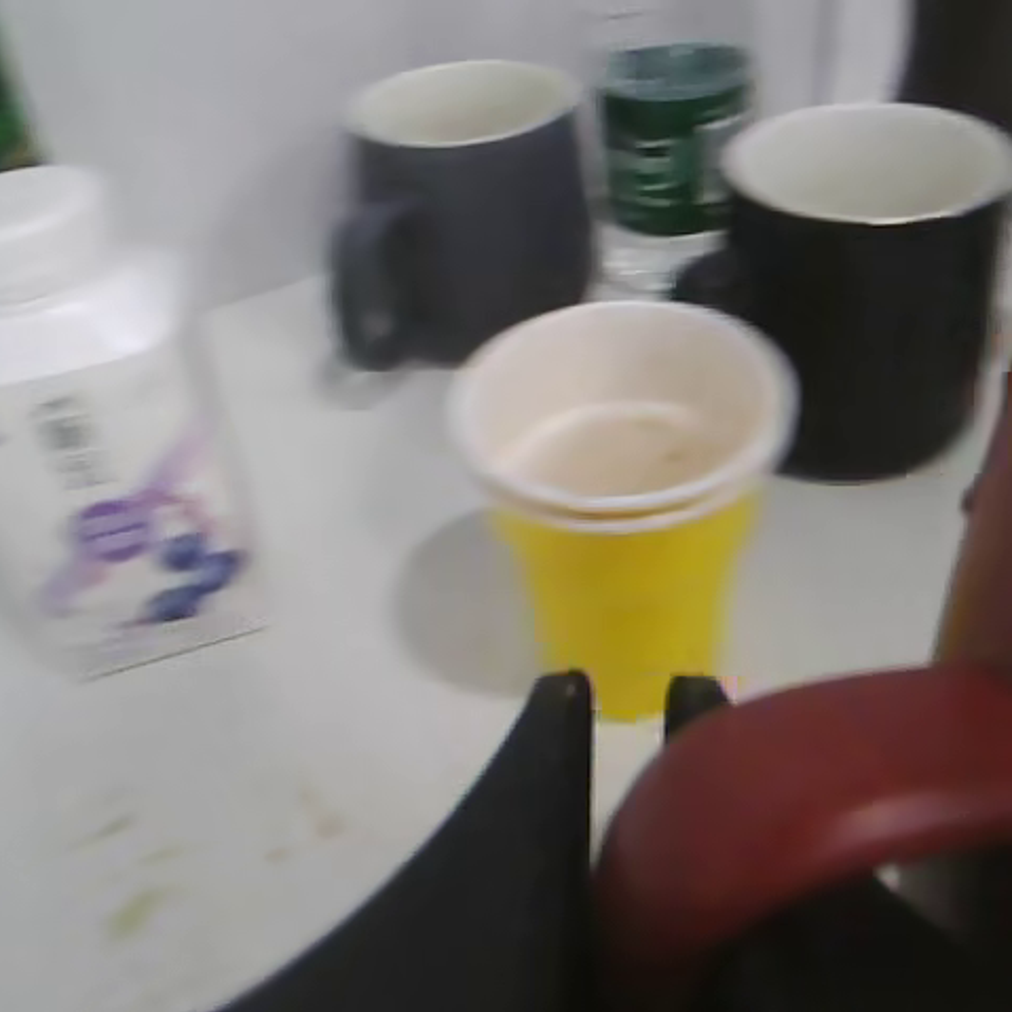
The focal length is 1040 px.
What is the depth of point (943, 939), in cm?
6.9
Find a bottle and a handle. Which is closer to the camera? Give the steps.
Bottle: at (79, 432), depth ≈ 23.9 cm
Handle: at (370, 294), depth ≈ 34.8 cm
Compare the depths: 23.9 < 34.8
Answer: bottle
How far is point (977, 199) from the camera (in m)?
0.27
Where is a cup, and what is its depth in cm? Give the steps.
Pixel: (463, 241)
Edges: (343, 222), (585, 203)
Span in the image = √((585 − 343)² + (222 − 203)²) = 243 px
Physical span ≈ 8.3 cm
Depth = focal length × physical span ÷ span in the image = 1040 × 8.3 ÷ 243 = 35.5 cm
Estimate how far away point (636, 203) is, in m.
0.38
